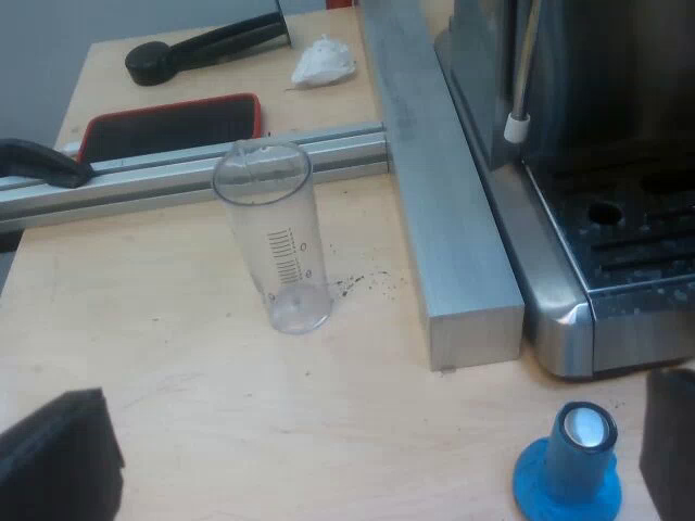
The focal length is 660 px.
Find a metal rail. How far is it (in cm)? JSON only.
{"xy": [163, 174], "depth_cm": 48.2}
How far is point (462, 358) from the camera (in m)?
0.37
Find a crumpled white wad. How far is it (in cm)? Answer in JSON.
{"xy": [323, 62], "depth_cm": 58.0}
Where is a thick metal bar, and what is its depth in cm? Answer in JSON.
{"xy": [445, 206], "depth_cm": 39.8}
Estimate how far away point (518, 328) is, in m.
0.36
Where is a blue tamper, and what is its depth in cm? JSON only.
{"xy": [568, 467], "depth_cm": 28.0}
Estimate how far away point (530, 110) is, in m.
0.39
